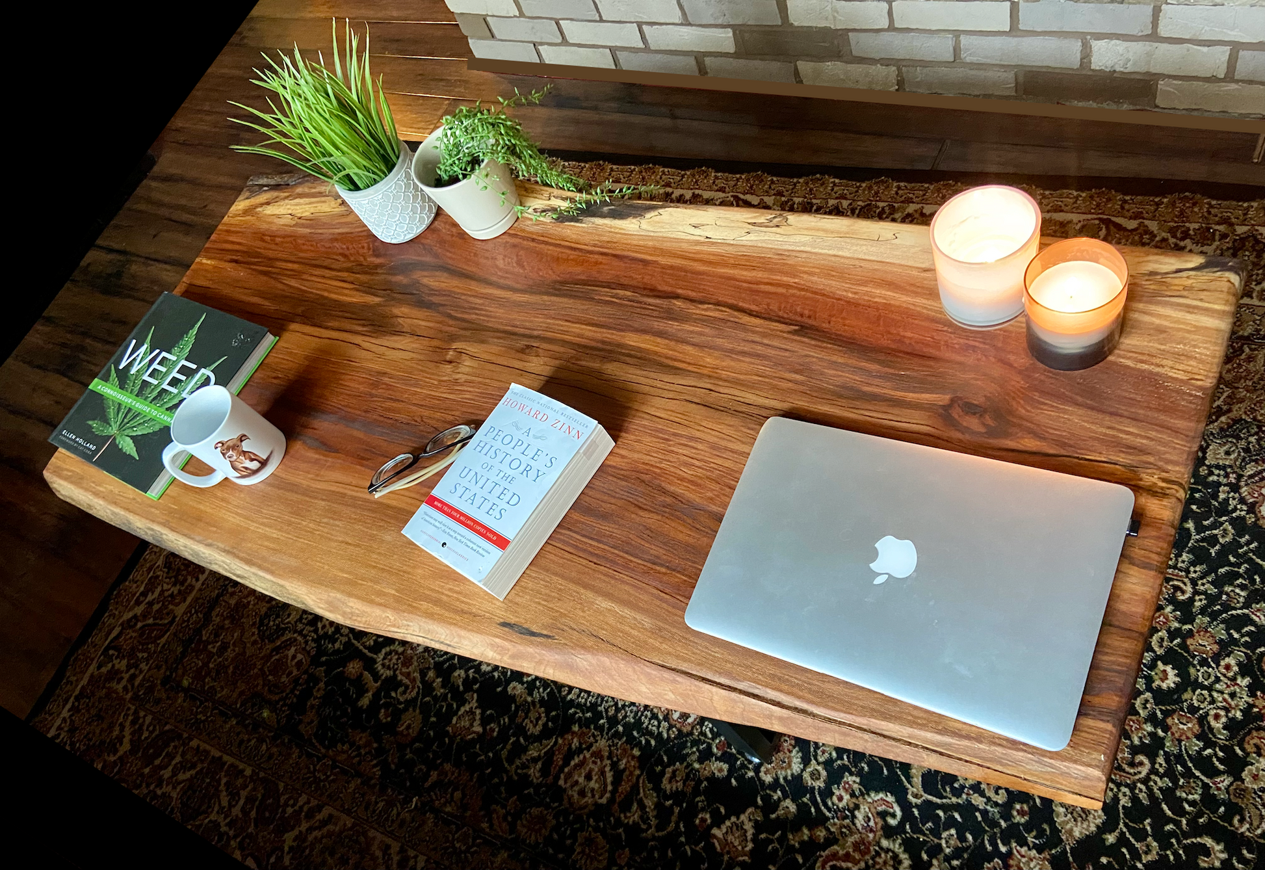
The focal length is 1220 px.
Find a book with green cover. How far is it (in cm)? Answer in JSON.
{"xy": [157, 387], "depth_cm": 136.1}
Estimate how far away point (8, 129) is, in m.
0.585
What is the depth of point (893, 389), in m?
1.128
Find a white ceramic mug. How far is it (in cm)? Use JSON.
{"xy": [223, 439], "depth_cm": 124.1}
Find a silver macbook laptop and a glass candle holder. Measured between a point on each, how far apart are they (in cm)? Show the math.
Silver macbook laptop: at (917, 573), depth: about 101.2 cm
Glass candle holder: at (984, 253), depth: about 112.0 cm
Difference across the image: about 29.4 cm
Depth difference = 112.0 - 101.2 = 10.8 cm
Straight-line distance = sqrt(difference across the image^2 + depth difference^2) = sqrt(29.4^2 + 10.8^2) = 31.3 cm
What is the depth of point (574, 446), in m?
1.152
